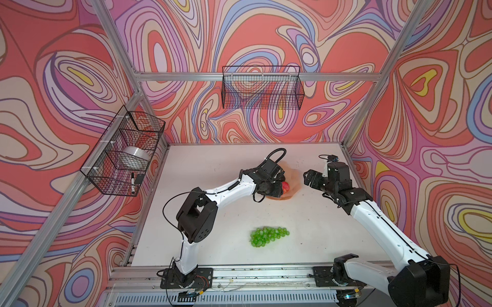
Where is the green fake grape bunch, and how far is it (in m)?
(261, 236), 0.809 m
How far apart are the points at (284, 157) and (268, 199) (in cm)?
24.6
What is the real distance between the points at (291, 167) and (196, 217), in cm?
74.5
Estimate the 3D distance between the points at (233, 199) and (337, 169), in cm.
34.9
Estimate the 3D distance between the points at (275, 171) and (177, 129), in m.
0.76
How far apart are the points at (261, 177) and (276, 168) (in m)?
0.09
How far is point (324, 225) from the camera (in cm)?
89.1
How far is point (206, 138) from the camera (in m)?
1.24
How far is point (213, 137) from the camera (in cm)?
124.0
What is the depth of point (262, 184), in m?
0.66
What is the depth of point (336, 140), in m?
1.29
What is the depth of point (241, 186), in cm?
59.4
